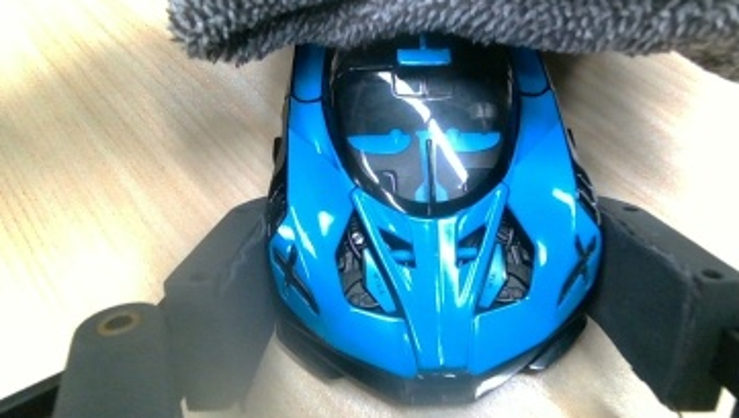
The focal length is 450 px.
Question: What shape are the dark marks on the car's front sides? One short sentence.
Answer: They are shaped like an X.

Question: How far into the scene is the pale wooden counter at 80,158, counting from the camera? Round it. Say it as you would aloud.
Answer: five inches

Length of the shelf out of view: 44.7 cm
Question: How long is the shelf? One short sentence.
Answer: The shelf is 44.7 cm long.

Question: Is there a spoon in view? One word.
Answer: No

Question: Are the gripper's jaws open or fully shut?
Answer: open, around the car

